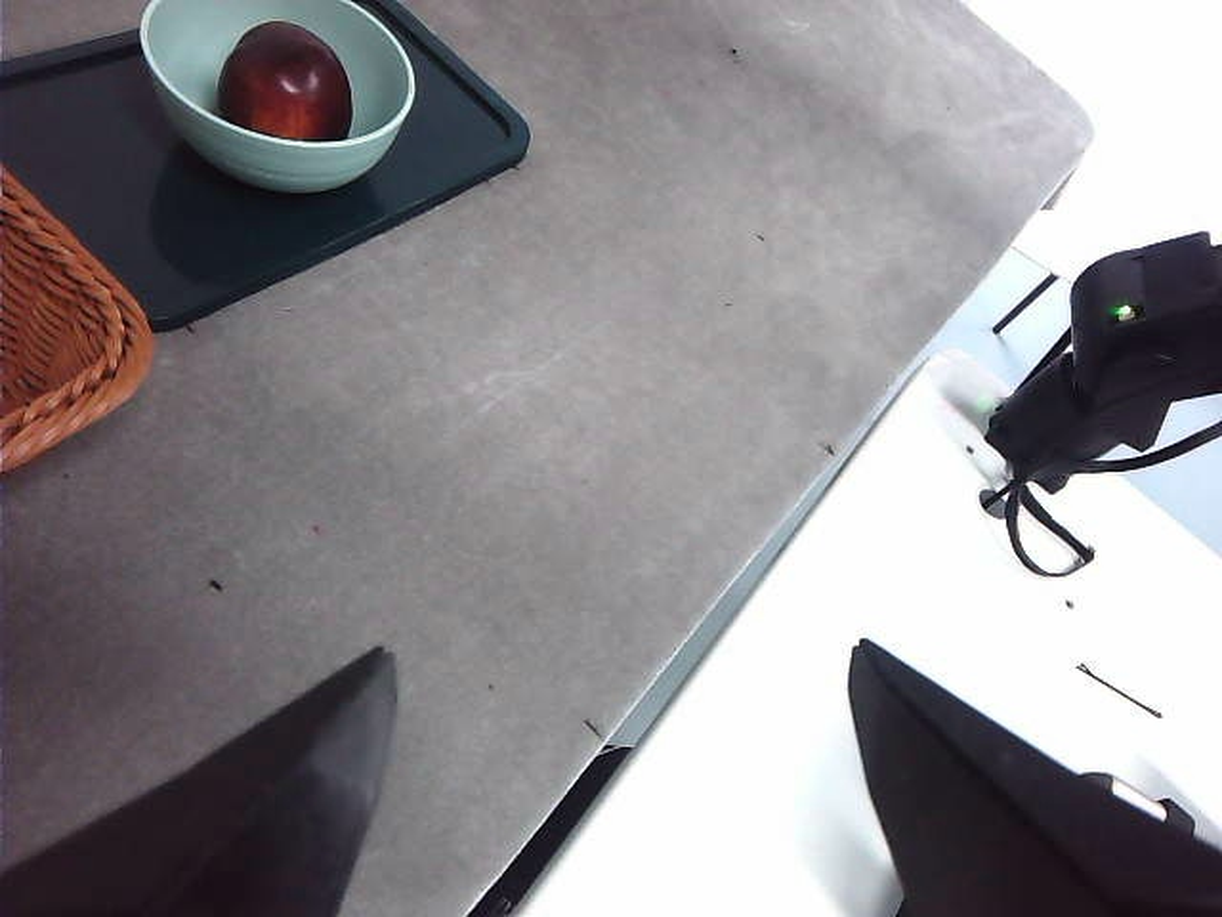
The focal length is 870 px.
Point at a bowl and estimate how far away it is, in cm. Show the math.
Location: (188, 37)
Opposite edges: (159, 96), (413, 96)
Apparent size = 413 - 159 = 254 px
True size ~ 11.2 cm
Depth = focal length * true size / apparent size = 870 * 11.2 / 254 = 38.4 cm
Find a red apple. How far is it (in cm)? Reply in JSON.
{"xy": [281, 86], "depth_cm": 40.2}
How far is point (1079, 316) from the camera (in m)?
0.461
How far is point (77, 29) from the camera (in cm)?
44.7
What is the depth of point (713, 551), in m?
0.430
